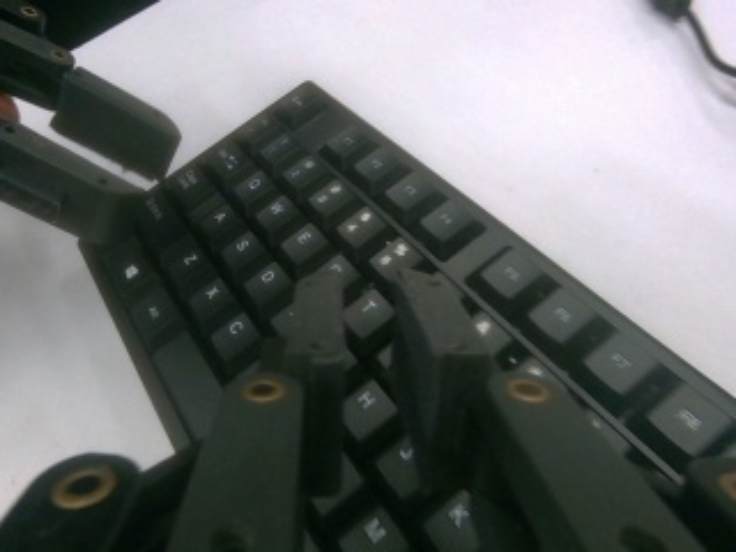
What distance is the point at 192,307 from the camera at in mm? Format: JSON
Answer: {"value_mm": 172}
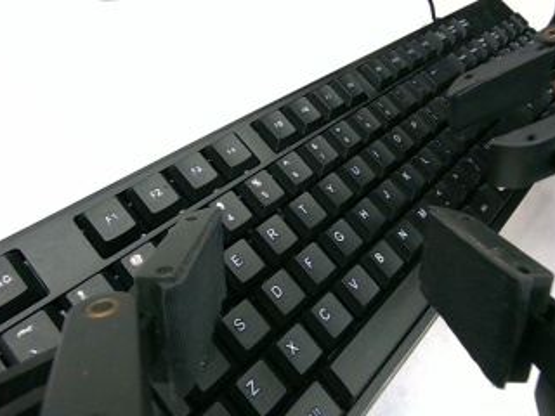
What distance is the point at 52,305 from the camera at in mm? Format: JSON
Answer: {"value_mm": 124}
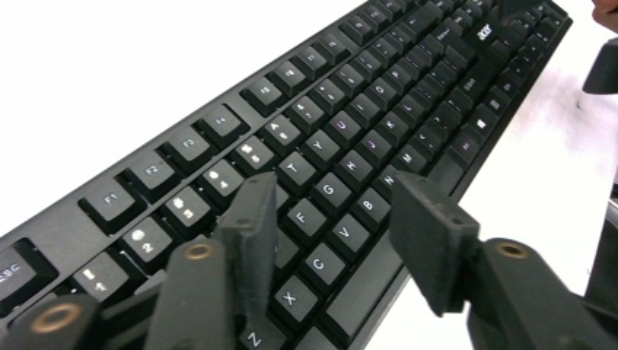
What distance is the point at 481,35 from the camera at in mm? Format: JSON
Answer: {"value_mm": 238}
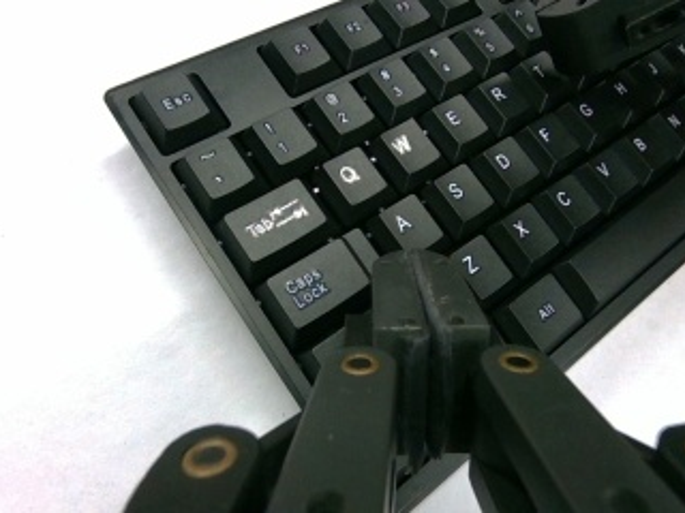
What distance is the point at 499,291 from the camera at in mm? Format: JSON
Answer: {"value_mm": 120}
